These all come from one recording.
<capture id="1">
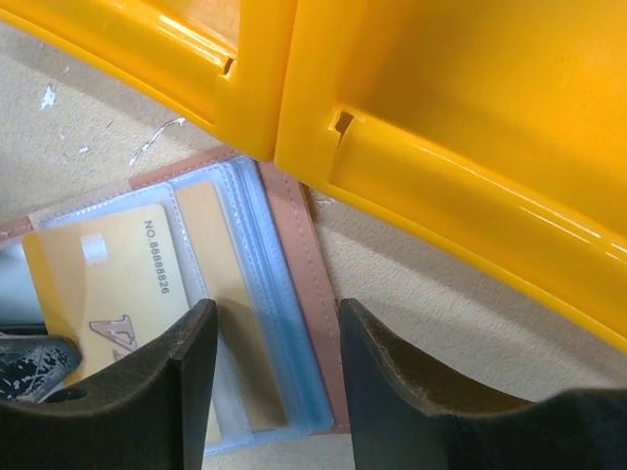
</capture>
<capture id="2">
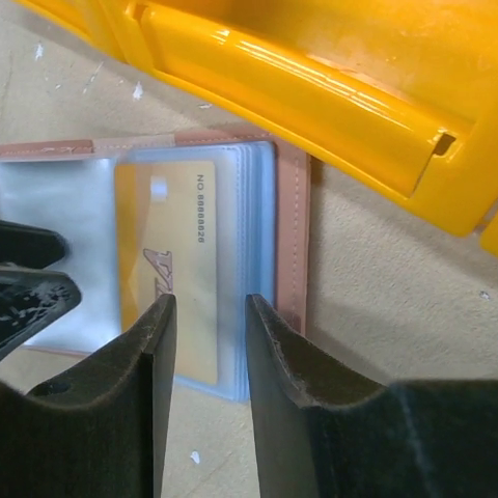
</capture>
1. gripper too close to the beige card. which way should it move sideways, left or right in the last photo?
right
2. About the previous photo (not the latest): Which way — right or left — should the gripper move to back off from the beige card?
right
